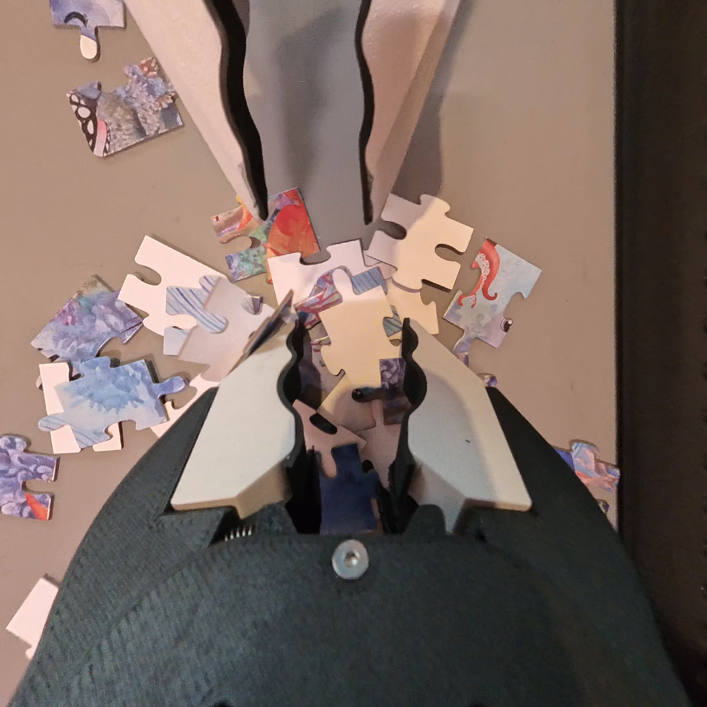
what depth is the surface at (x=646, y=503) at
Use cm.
15.2 cm
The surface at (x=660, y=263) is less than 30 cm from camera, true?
Yes
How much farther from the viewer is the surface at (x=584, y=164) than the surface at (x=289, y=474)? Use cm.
8.2 cm
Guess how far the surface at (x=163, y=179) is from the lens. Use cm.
14.8 cm
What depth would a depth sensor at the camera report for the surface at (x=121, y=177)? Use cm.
14.8 cm
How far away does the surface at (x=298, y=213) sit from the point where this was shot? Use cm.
15.0 cm
